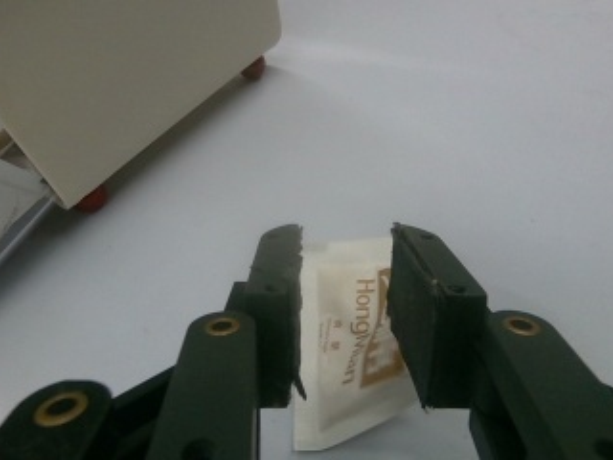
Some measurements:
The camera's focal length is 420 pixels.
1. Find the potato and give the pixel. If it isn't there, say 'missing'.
missing
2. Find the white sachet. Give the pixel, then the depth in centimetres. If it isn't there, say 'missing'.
[347, 336], 12 centimetres
